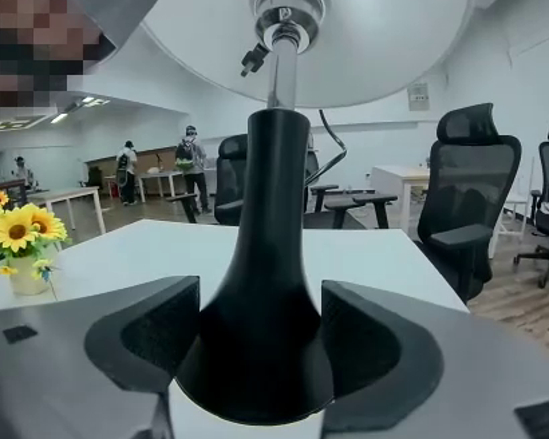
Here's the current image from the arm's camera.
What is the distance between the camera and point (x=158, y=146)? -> approximately 4.24m
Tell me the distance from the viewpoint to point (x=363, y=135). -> approximately 3.51m
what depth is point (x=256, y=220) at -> approximately 0.10m
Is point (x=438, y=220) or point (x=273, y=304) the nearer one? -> point (x=273, y=304)
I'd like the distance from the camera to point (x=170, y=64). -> approximately 3.14m
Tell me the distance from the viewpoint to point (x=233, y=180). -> approximately 1.43m
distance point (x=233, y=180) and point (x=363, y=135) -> approximately 3.17m
